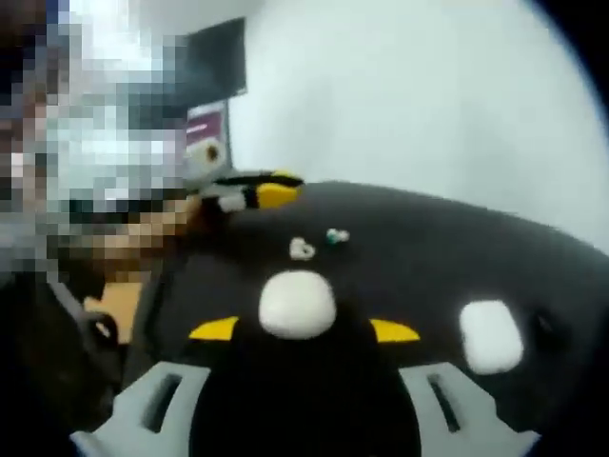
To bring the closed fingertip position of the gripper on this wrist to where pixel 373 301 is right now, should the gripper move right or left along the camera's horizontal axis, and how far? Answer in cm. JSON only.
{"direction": "right", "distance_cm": 4.5}

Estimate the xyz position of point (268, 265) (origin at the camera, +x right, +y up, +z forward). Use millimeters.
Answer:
(-41, -40, 222)

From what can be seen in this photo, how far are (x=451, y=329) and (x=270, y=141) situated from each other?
140.4 cm

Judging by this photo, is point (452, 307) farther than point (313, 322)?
Yes

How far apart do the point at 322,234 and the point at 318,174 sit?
74.9 centimetres

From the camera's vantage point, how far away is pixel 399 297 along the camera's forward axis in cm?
15.0

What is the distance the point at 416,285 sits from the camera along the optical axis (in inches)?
6.33

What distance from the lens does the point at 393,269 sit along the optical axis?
19.0cm

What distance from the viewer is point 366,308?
0.469 ft

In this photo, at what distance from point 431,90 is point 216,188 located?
628mm

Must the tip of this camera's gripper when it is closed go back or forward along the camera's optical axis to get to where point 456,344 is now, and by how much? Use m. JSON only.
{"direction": "back", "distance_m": 0.037}

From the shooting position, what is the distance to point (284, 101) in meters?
1.001

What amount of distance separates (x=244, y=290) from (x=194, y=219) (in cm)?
17.7

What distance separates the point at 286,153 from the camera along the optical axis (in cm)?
116.6

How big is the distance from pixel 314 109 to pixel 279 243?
0.824 meters

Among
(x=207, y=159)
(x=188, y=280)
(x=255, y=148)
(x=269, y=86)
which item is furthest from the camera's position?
(x=255, y=148)

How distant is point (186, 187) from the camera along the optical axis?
9.65 inches

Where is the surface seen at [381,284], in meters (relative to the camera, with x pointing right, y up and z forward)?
(0.070, -0.050, 0.171)

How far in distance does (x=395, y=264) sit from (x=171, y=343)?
0.223m

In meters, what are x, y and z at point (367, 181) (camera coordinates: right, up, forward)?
(0.246, 0.189, 0.746)

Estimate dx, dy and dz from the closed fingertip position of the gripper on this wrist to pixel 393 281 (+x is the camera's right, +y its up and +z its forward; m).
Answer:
(0.072, 0.007, 0.044)

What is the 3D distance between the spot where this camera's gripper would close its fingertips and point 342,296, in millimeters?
40

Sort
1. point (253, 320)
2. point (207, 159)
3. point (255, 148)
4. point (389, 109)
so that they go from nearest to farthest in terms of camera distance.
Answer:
1. point (253, 320)
2. point (207, 159)
3. point (389, 109)
4. point (255, 148)

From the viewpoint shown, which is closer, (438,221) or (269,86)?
(438,221)

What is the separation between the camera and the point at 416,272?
0.178 metres

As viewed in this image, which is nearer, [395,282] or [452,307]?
[452,307]

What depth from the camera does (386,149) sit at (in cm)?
62.5
